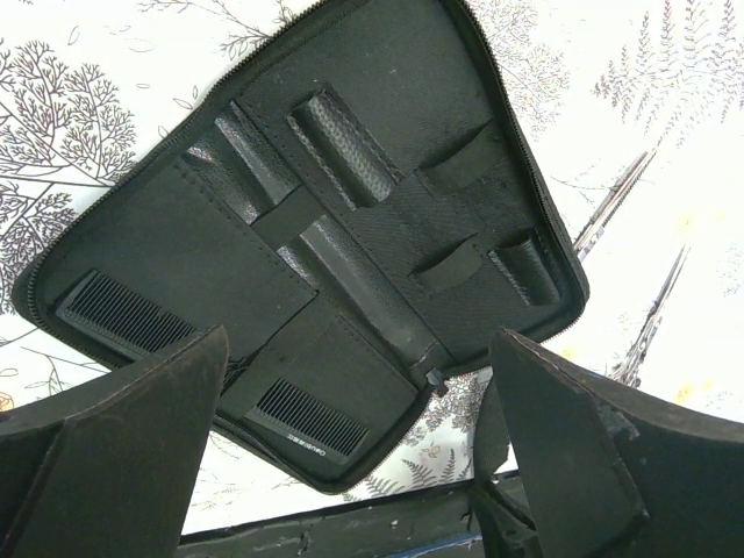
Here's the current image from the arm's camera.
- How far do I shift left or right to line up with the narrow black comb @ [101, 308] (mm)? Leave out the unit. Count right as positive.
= -109
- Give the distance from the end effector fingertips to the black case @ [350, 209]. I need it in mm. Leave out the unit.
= 83
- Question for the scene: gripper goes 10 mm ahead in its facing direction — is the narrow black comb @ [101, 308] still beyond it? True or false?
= true
